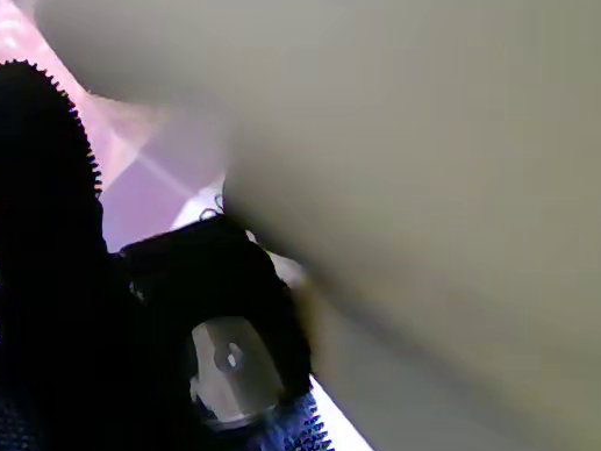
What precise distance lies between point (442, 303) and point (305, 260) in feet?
0.074

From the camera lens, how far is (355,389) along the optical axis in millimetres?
92

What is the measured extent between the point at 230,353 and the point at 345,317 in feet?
0.061

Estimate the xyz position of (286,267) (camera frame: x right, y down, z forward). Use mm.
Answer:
(-2, 6, 94)

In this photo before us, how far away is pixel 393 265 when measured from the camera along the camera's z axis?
73mm

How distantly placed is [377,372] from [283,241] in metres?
0.021

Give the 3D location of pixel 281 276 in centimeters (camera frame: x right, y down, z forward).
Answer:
(-0.3, 0.8, 9.8)

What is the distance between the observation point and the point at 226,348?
0.094 m

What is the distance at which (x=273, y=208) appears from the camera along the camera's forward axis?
88mm

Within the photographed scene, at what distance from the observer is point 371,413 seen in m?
0.089

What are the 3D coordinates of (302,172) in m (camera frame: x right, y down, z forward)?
(0.000, -0.006, 0.077)

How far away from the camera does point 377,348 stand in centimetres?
8.5

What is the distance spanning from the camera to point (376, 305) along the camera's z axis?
8.0cm

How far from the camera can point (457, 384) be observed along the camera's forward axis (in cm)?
7.6

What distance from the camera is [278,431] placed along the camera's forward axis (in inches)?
3.91
